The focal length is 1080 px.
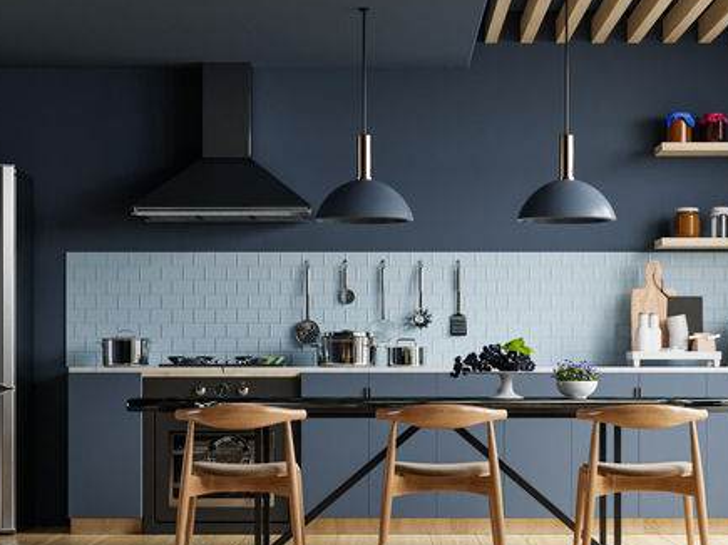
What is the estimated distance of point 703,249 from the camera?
6633 mm

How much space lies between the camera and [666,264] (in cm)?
667

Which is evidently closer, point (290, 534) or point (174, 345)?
point (290, 534)

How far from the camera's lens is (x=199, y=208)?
20.5ft

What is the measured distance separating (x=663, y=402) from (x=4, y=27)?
391 cm

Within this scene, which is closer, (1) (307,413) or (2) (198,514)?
(1) (307,413)

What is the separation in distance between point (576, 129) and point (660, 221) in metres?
0.77

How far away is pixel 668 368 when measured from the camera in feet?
20.0

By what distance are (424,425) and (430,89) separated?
9.30ft

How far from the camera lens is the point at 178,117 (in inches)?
267

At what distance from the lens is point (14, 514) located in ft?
20.2

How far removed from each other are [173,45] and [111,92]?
0.78 metres

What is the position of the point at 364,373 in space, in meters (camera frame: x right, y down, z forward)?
(0.00, 0.58, 6.15)

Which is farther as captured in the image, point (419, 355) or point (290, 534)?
point (419, 355)

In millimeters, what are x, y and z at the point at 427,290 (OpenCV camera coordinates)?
(397, 110, 6723)

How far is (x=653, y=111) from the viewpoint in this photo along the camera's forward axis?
672 centimetres

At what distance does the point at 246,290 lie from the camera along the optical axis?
22.1ft

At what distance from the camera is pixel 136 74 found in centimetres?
680

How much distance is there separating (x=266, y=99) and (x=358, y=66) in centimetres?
61

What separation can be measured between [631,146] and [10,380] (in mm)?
3977

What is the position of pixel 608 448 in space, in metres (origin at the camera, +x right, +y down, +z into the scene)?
(1.40, 1.01, 6.13)
